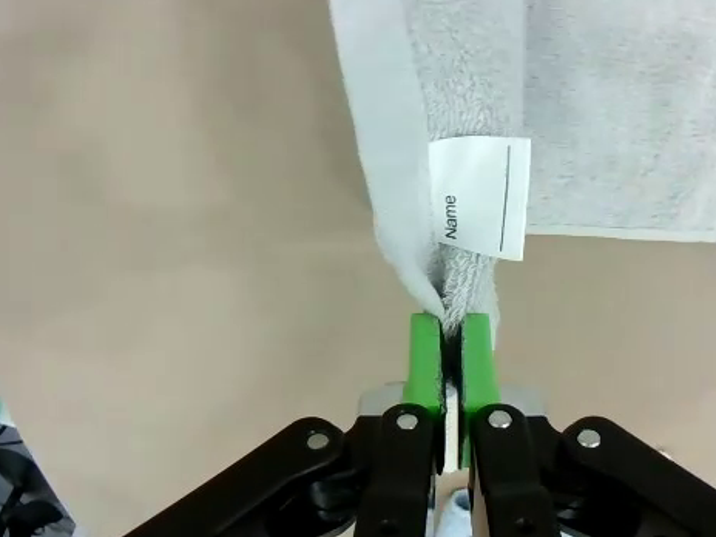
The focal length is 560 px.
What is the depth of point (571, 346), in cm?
30.5
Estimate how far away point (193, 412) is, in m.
0.321
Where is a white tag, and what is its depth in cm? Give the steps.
Location: (482, 198)
Endpoints: (431, 198), (528, 198)
Span in the image = 528 - 431 = 97 px
Real span ≈ 2.7 cm
Distance from the camera = focal length × real span / span in the image = 560 × 2.7 / 97 = 15.6 cm
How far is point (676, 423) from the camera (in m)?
0.347
